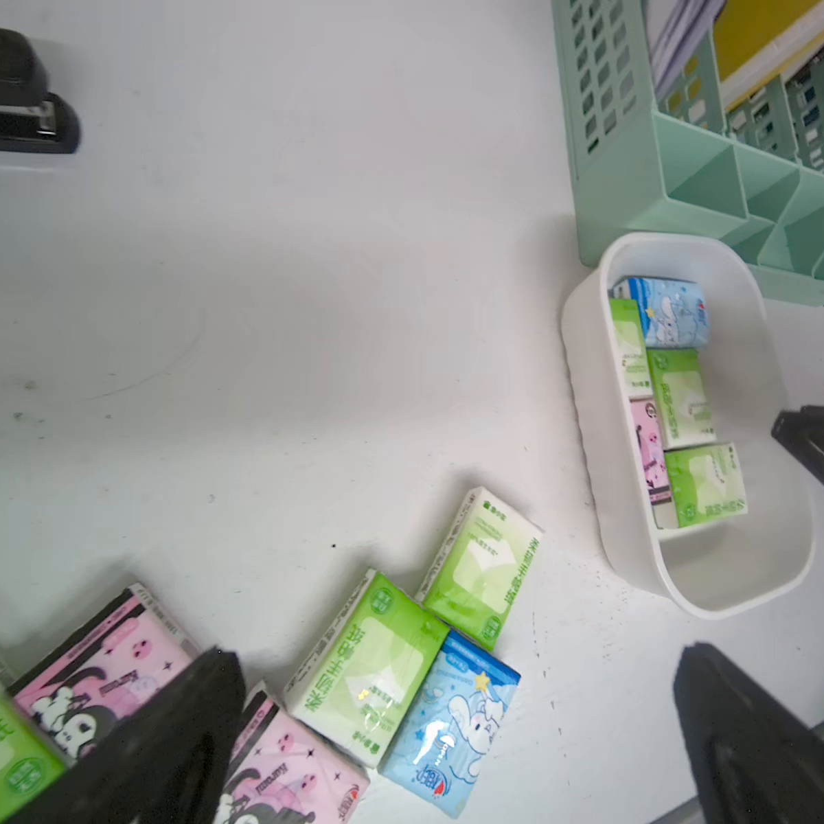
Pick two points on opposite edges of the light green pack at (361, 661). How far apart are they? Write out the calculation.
Real span ≈ 5.6 cm
Opposite edges: (324, 635), (413, 697)
Span in pixels = √((413 - 324)² + (697 - 635)²) = 108 px
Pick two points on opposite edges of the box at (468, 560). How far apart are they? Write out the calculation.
Real span ≈ 5.4 cm
Opposite edges: (440, 547), (521, 586)
Span in pixels = √((521 - 440)² + (586 - 547)²) = 90 px
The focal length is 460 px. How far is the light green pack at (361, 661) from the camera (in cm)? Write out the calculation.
Distance from the camera = focal length × real span / span in pixels = 460 × 5.6 / 108 = 23.9 cm
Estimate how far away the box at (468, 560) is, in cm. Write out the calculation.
Distance from the camera = focal length × real span / span in pixels = 460 × 5.4 / 90 = 27.6 cm
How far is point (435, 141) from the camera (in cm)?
35.2
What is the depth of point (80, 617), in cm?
22.0
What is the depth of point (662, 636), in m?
0.348
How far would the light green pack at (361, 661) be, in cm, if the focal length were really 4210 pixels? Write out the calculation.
Distance from the camera = focal length × real span / span in pixels = 4210 × 5.6 / 108 = 218.3 cm
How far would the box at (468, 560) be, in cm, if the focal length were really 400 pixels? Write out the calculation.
Distance from the camera = focal length × real span / span in pixels = 400 × 5.4 / 90 = 24.0 cm
